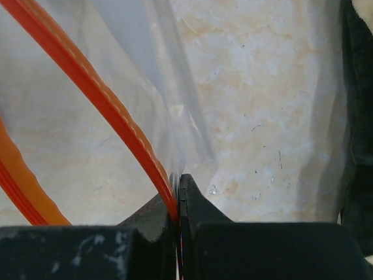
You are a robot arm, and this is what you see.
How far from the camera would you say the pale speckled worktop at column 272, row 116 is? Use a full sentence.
The estimated depth of the pale speckled worktop at column 272, row 116 from the camera is 13.5 inches.
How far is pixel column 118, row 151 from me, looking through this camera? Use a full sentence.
Pixel column 118, row 151 appears at a camera distance of 11.9 inches.
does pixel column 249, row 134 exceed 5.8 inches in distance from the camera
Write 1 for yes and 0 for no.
1
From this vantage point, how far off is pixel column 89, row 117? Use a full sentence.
Relative to the camera, pixel column 89, row 117 sits at a depth of 11.7 inches.
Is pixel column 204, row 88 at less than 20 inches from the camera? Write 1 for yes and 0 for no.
1
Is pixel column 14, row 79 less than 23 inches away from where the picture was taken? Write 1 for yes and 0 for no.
1
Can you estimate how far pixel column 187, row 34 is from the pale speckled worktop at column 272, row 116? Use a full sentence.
The 3D distance between the pale speckled worktop at column 272, row 116 and pixel column 187, row 34 comes to 6.0 inches.
